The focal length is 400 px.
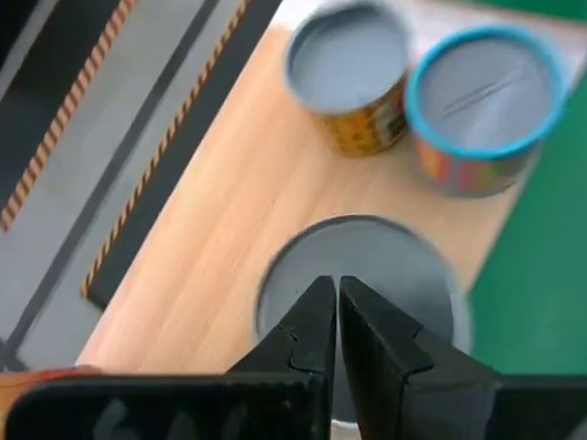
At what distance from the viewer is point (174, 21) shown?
1704 millimetres

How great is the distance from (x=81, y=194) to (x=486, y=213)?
5.695ft

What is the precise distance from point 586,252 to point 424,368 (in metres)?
0.33

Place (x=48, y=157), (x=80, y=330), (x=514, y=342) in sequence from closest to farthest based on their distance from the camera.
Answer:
1. (x=514, y=342)
2. (x=80, y=330)
3. (x=48, y=157)

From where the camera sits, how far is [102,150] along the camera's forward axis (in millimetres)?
1657

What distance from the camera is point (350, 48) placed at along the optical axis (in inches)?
7.82

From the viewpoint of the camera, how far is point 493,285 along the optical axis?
329mm

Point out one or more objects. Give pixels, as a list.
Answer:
- grey-topped can (420,275)

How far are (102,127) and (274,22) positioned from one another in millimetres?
1633

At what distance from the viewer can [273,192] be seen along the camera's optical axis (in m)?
0.25

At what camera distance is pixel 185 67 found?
63.94 inches

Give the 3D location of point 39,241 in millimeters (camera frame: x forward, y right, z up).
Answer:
(1660, -1058, -90)

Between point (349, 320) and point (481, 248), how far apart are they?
14.6cm

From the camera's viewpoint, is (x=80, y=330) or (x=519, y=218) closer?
(x=519, y=218)

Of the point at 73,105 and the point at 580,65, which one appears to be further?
the point at 73,105

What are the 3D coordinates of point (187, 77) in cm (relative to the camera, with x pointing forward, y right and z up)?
(160.7, -42.5, 57.4)

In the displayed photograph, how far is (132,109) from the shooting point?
165.7cm

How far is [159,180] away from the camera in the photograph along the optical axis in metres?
1.53
